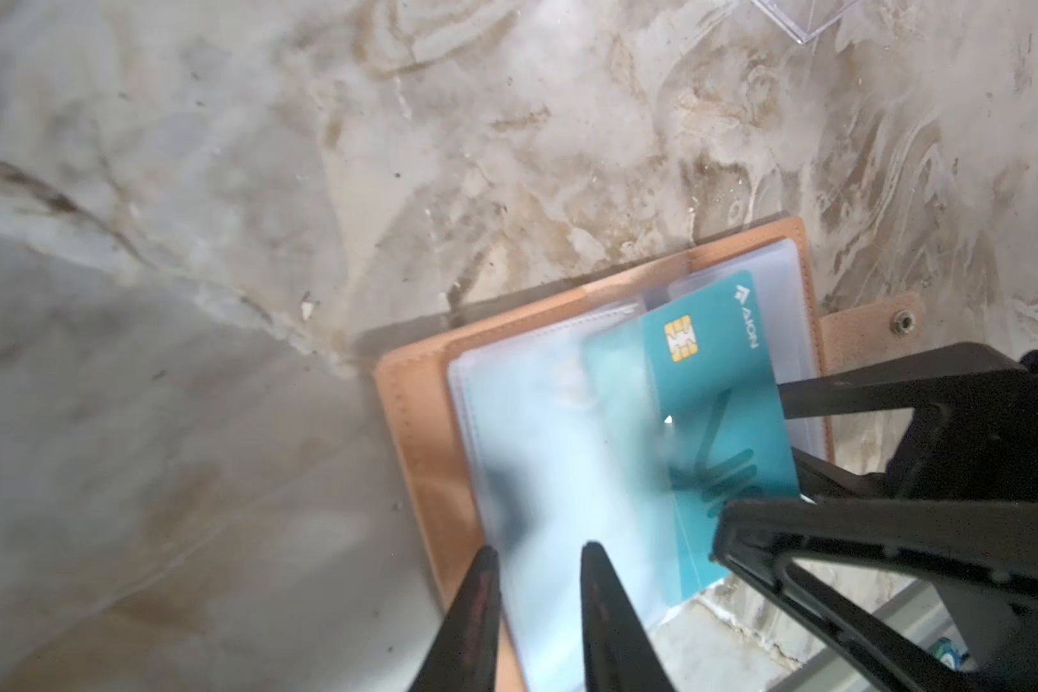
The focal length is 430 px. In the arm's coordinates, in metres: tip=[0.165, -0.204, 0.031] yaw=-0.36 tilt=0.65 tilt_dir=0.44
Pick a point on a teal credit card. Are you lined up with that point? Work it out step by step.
Teal credit card: pixel (698, 357)
Going straight down, the gripper lands at: (501, 539)
Offset right in the picture ≈ 0.054 m
Offset up in the picture ≈ 0.043 m
Picture right, in the arm's axes = (cos(yaw), sin(yaw)) = (cos(-0.36), sin(-0.36)) = (0.936, -0.352)
Picture up, in the arm's axes = (-sin(yaw), cos(yaw)) = (0.352, 0.936)
Move = offset right * picture right + offset up * picture up = 0.054 * (0.936, -0.352) + 0.043 * (0.352, 0.936) = (0.066, 0.021) m
Goal = tip + move = (0.165, -0.204) + (0.066, 0.021) = (0.231, -0.183) m
Distance to move = sqrt(0.066^2 + 0.021^2) = 0.069 m
Lined up (within 0.02 m)? 0.069 >= 0.02, so no
